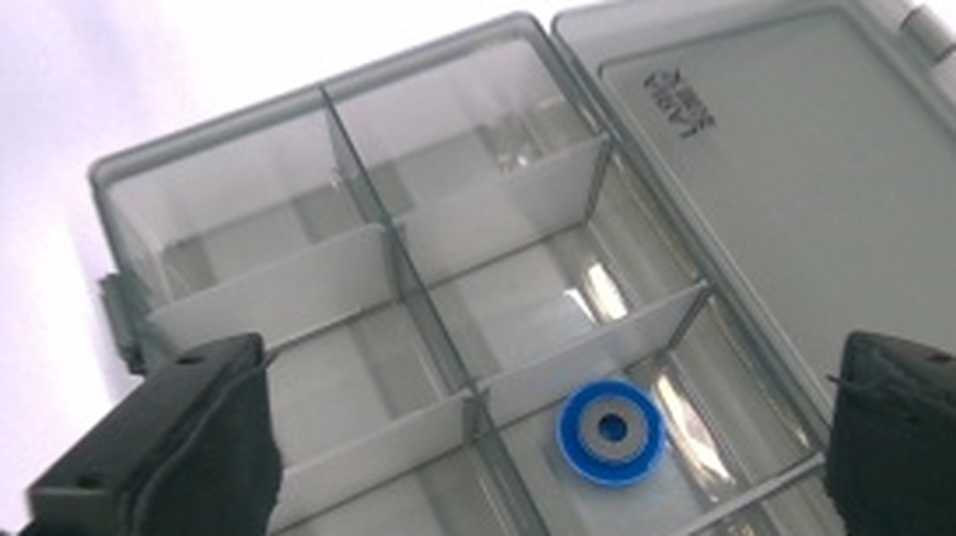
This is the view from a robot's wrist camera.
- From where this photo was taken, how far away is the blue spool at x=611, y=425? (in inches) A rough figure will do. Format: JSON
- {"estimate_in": 8}
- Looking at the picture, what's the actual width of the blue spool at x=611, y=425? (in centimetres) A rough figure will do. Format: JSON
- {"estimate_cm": 3}
